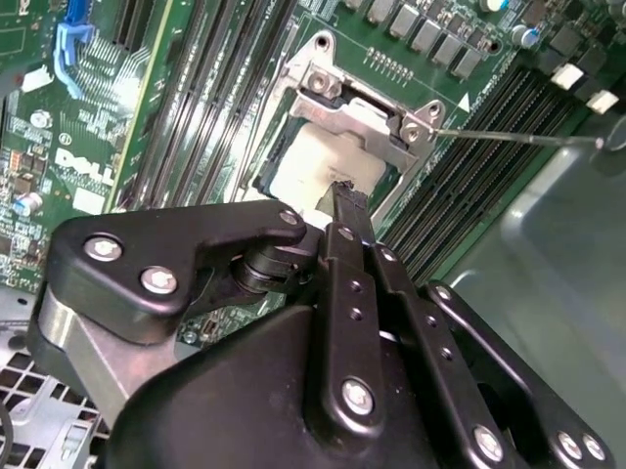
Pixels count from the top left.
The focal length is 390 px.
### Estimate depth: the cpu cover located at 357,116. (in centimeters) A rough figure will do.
The camera is 16 centimeters from the cpu cover located at 357,116.

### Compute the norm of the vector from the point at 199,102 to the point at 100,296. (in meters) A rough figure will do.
Approximately 0.12 meters.

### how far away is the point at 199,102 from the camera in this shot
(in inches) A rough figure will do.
Its depth is about 6 inches.

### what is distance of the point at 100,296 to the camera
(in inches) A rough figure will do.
Roughly 3 inches from the viewpoint.

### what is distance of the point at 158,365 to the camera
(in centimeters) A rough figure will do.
The depth is 7 centimeters.

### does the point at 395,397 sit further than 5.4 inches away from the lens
No

